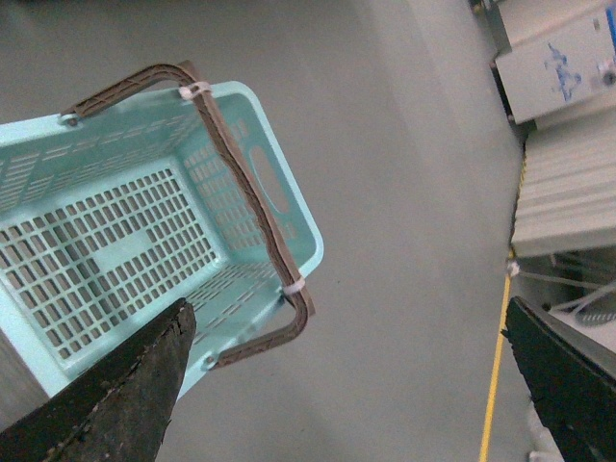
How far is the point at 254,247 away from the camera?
653 mm

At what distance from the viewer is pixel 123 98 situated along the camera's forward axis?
341 millimetres

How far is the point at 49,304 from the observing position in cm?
50.7

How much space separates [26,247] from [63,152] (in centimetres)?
17.7

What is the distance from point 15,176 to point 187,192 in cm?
28.6

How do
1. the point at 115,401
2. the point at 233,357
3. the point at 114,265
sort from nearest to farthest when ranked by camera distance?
1. the point at 115,401
2. the point at 233,357
3. the point at 114,265

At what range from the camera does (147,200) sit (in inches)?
24.05

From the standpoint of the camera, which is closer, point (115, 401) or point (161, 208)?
point (115, 401)

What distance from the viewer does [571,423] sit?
7.8 cm

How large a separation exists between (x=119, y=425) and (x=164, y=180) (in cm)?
61.1

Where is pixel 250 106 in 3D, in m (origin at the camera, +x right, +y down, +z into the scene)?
(-0.082, -0.188, 0.552)

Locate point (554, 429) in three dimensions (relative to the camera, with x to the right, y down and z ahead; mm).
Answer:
(54, 42, 84)

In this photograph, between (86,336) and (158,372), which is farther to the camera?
(86,336)

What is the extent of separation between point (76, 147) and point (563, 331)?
0.467m

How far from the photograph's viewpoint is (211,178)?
63.0cm

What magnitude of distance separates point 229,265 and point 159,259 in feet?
0.415

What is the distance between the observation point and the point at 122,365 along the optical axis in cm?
7.4

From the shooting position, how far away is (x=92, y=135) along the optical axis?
0.400 m

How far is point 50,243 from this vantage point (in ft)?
1.695

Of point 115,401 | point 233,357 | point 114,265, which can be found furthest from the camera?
point 114,265

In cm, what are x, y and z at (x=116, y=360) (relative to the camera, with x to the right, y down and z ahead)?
(-3.8, 2.5, 7.6)

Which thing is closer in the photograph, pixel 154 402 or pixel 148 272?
pixel 154 402
